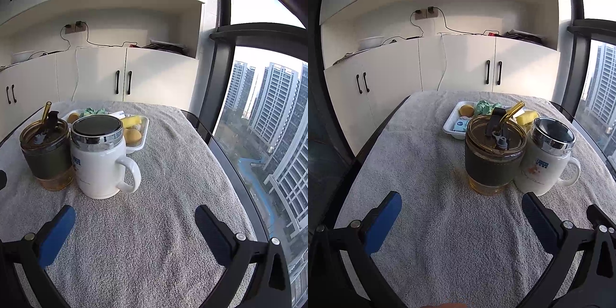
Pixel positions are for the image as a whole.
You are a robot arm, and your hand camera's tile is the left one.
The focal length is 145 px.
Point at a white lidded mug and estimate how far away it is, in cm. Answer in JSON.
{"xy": [101, 161], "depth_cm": 18.9}
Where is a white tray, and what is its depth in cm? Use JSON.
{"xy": [145, 132], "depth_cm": 37.1}
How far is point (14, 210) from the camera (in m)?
0.190
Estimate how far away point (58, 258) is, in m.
0.152
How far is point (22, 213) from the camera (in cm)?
19.0
